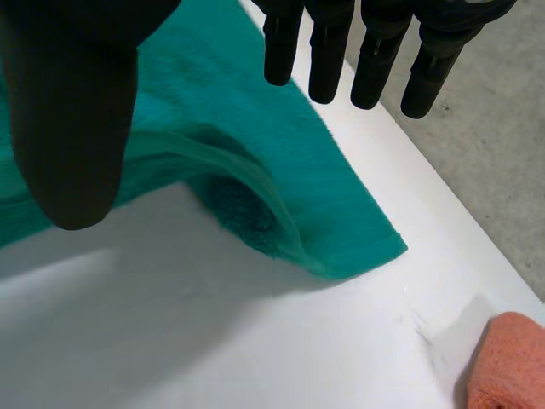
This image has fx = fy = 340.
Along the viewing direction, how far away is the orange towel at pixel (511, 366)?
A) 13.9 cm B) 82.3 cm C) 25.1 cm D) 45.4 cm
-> C
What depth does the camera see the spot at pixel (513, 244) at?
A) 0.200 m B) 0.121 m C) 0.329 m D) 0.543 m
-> D
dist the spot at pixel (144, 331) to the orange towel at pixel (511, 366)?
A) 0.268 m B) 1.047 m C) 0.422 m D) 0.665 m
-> A
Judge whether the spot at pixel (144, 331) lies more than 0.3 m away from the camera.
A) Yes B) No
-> B
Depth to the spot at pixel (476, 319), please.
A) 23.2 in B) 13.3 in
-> B
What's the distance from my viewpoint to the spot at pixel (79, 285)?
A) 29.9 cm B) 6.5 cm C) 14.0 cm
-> C
